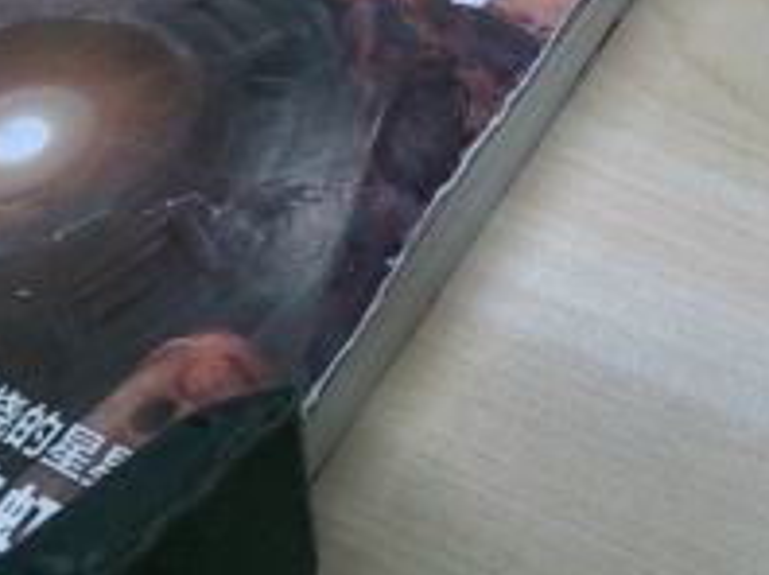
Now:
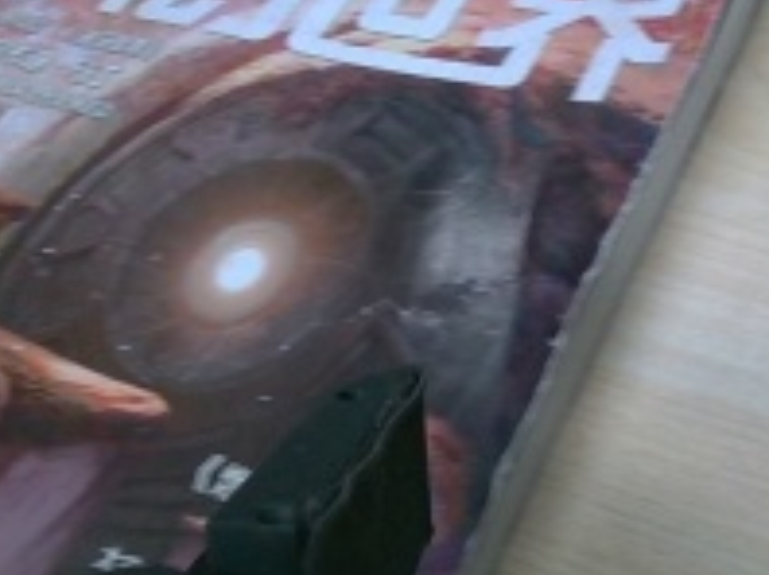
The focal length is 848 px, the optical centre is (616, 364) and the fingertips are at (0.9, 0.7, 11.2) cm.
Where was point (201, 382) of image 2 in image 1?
out of view
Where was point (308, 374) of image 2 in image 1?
[84, 270]
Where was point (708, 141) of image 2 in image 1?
[598, 71]
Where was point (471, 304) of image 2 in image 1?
[299, 210]
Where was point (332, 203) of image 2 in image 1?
[147, 78]
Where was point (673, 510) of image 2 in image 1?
[508, 469]
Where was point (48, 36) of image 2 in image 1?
out of view
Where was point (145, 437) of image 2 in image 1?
out of view
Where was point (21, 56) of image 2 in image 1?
out of view
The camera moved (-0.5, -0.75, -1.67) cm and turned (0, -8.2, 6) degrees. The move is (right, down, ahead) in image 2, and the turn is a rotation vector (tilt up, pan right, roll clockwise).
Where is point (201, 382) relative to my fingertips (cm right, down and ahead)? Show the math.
Match in image 1: out of view, so can't triangulate
Estimated depth ≈ 14.0 cm
Right of the camera = (x − centre x) × depth ÷ focal length = (201 − 616) × 14.0 ÷ 848 = -6.9 cm
Down from the camera = (y − centre y) × depth ÷ focal length = (382 − 364) × 14.0 ÷ 848 = 0.3 cm
Offset = (right, down, depth) − fingertips = (-6.9, 0.3, 14.0) − (0.9, 0.7, 11.2) = (-7.8, -0.4, 2.8) cm
Between the fingers? no
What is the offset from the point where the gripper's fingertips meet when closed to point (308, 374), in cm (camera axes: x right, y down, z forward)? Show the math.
Match in image 1: (84, 270)
Lens distortion: small
Without the rotation = (84, 270) rotated by (0, 8.2, -6) degrees = (234, 323)
Shift in x = 234 − 308 = -74 px
Pixels from centre = 234 − 616 = -382 px
Depth = (focal length × move right − pixels from centre × move ahead) ÷ shift = (848 × (-0.5) − (-382) × (-1.67)) ÷ (-74) = (-424 − 637.94) ÷ (-74) = -1061.94 ÷ (-74) = 14.4 cm
Right of the camera = (x − centre x) × depth ÷ focal length = (308 − 616) × 14.4 ÷ 848 = -5.2 cm
Down from the camera = (y − centre y) × depth ÷ focal length = (374 − 364) × 14.4 ÷ 848 = 0.2 cm
Offset = (right, down, depth) − fingertips = (-5.2, 0.2, 14.4) − (0.9, 0.7, 11.2) = (-6.1, -0.5, 3.2) cm
Between the fingers? no
